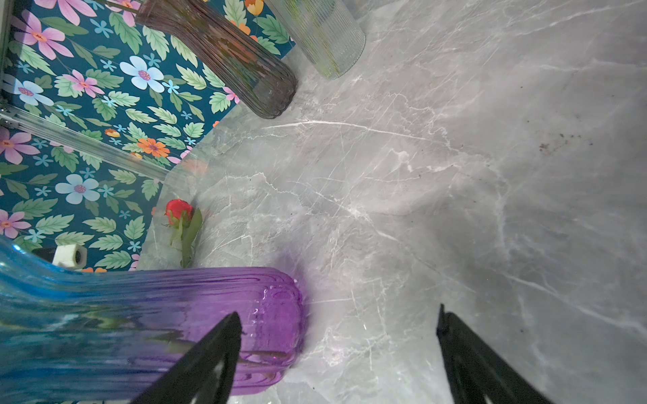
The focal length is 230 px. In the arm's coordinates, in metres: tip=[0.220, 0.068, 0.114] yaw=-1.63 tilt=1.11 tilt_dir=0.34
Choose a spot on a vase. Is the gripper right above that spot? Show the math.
Vase: pixel (250, 70)
Where the gripper would land: (425, 325)
Gap right in the picture ≈ -0.183 m
Gap up in the picture ≈ 0.341 m
Picture right, in the arm's axes = (cos(yaw), sin(yaw)) = (cos(-1.63), sin(-1.63)) = (-0.059, -0.998)
Picture up, in the arm's axes = (-sin(yaw), cos(yaw)) = (0.998, -0.059)
Move = gap right · picture right + gap up · picture up = -0.183 · (-0.059, -0.998) + 0.341 · (0.998, -0.059) = (0.351, 0.163) m
Target = tip + move = (0.220, 0.068) + (0.351, 0.163) = (0.571, 0.231) m
Length of the move = √(0.351² + 0.163²) = 0.387 m
Lined up (within 0.02 m)? 0.387 ≥ 0.02, so no
